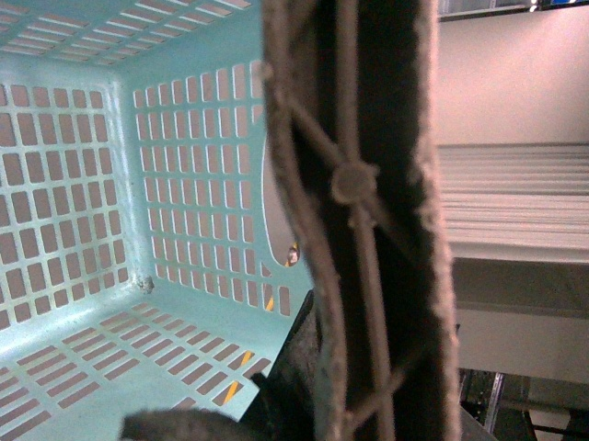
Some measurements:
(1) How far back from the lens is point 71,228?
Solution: 29.2 centimeters.
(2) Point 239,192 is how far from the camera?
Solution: 27.4 centimeters.
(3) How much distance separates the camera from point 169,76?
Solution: 27.0 centimeters.
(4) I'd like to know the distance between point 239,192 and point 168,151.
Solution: 7.5 centimeters.
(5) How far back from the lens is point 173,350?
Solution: 28.1 centimeters.
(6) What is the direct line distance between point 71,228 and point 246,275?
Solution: 14.6 centimeters.
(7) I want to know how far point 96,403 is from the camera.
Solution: 23.5 centimeters.
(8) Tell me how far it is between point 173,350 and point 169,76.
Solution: 20.7 centimeters.
